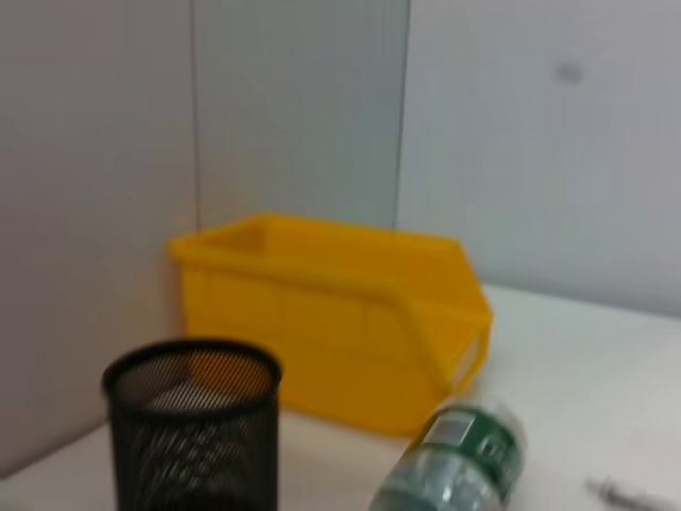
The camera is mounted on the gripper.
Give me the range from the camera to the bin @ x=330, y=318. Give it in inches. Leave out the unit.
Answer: 17.3
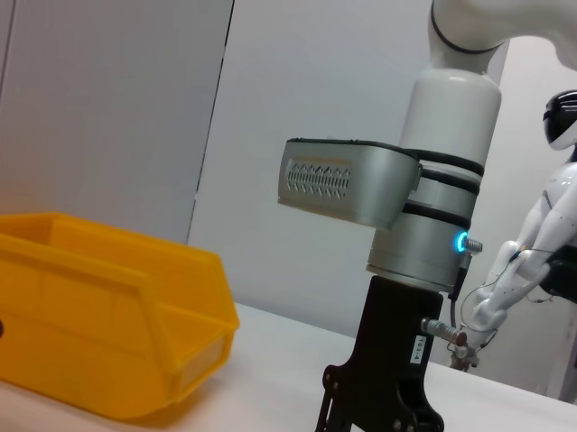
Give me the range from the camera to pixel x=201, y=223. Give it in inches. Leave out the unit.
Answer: 33.9
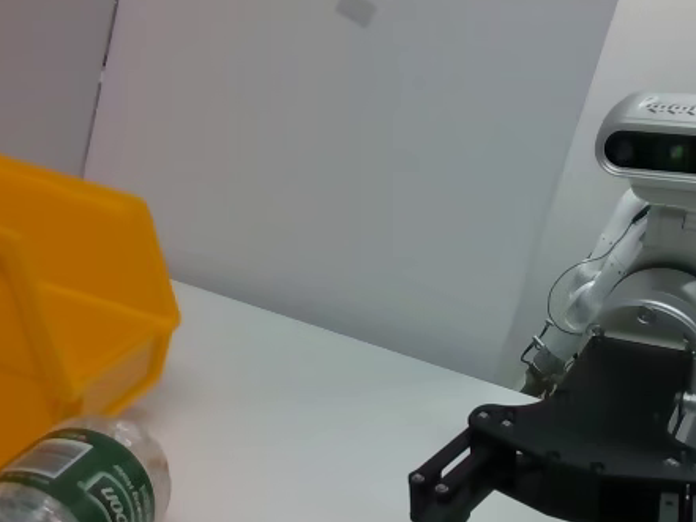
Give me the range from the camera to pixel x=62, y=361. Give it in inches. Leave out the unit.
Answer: 16.2
